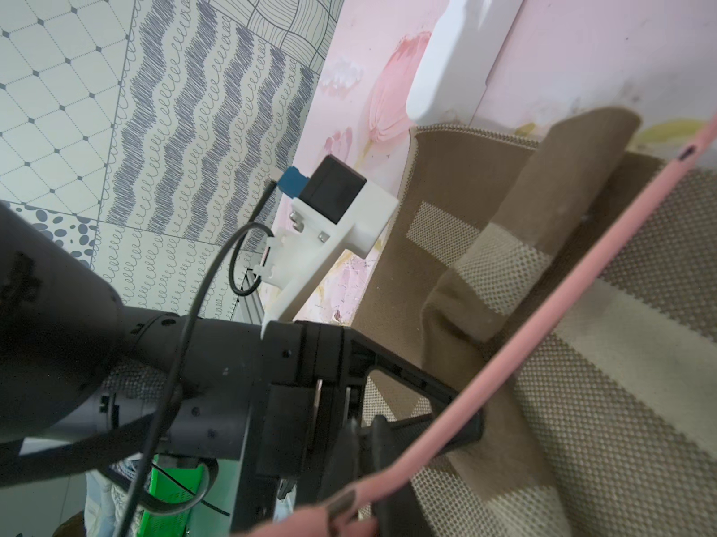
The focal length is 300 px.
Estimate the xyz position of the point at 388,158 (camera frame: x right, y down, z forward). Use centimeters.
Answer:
(3.2, -10.9, 31.8)

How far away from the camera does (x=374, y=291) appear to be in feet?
0.94

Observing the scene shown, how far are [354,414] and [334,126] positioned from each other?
0.39 metres

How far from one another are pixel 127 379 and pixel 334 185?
0.12m

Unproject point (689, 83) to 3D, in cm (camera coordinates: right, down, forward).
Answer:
(15.7, -8.2, 13.8)

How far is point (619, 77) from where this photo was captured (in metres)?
0.16

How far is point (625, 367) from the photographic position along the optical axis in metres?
0.12

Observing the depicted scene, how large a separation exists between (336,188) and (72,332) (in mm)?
110

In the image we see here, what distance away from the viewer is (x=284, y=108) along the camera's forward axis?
0.55 m

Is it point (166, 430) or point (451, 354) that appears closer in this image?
point (166, 430)

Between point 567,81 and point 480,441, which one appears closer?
point 480,441

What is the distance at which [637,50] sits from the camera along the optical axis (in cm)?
15.6

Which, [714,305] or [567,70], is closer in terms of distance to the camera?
[714,305]

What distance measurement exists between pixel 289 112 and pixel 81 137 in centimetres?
31.4

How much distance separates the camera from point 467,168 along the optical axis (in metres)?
0.22

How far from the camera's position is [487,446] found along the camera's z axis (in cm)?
13.9

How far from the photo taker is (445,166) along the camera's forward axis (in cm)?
23.5

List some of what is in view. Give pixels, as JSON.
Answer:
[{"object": "pink hanger", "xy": [568, 292]}]
